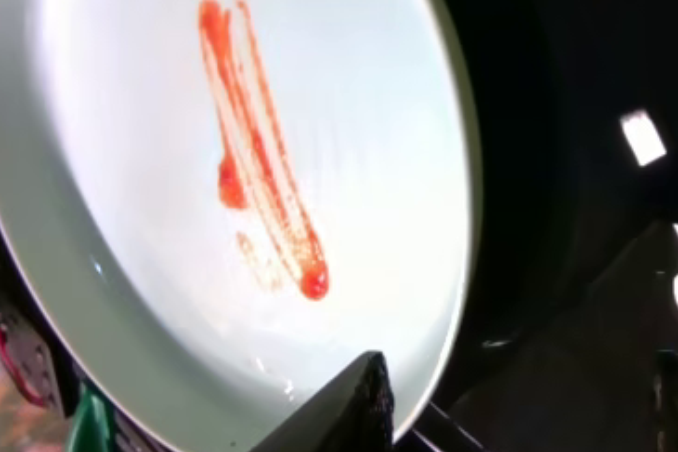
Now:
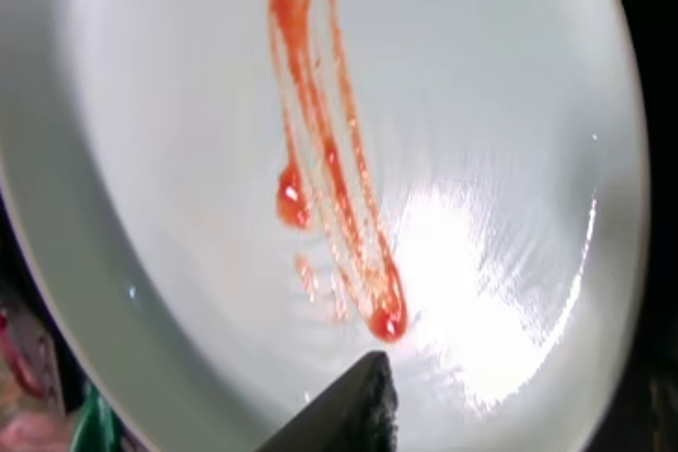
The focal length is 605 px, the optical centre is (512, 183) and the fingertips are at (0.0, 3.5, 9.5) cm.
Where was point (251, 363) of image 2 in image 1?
[211, 334]
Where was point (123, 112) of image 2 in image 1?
[88, 124]
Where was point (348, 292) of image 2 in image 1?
[281, 260]
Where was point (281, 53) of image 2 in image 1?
[211, 61]
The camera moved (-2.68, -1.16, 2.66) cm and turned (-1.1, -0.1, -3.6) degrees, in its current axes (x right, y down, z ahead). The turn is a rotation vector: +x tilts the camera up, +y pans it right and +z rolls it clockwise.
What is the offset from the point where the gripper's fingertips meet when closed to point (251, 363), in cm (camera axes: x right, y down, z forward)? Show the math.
Same point in image 1: (211, 334)
Lens distortion: small
Without the rotation = (211, 334) rotated by (1.1, 0.1, 3.6) degrees = (205, 303)
Shift in y = 303 - 363 = -60 px
Pixels from centre = 303 - 183 = 120 px
Depth = (focal length * move down - pixels from centre * move ahead) / shift = (605 * (-1.16) - 120 * 2.66) / (-60) = (-701.8 - 319.2) / (-60) = -1021 / (-60) = 17.0 cm
Right of the camera = (x - centre x) * depth / focal length = (251 - 512) * 17.0 / 605 = -7.3 cm
Down from the camera = (y - centre y) * depth / focal length = (363 - 183) * 17.0 / 605 = 5.1 cm
From the fingertips = (right, down, depth) - fingertips = (-7.3, 5.1, 17.0) - (0.0, 3.5, 9.5) = (-7.3, 1.6, 7.5) cm
If I closed now, would that point be between the fingertips? no
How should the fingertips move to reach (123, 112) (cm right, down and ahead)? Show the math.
Same point in image 1: (88, 124)
Lens distortion: small
Without the rotation = (88, 124) rotated by (1.1, 0.1, 3.6) degrees = (93, 86)
Shift in x = 93 - 123 = -30 px
Pixels from centre = 93 - 512 = -419 px
Depth = (focal length * move right - pixels from centre * move ahead) / shift = (605 * (-2.68) - (-419) * 2.66) / (-30) = (-1621.4 - (-1114.54)) / (-30) = -506.86 / (-30) = 16.9 cm
Right of the camera ≈ -11.0 cm
Down from the camera ≈ -2.0 cm
From the fingertips = (right, down, depth) - fingertips = (-11.0, -2.0, 16.9) - (0.0, 3.5, 9.5) = (-11.0, -5.5, 7.4) cm
If I closed now, would that point be between the fingertips? no
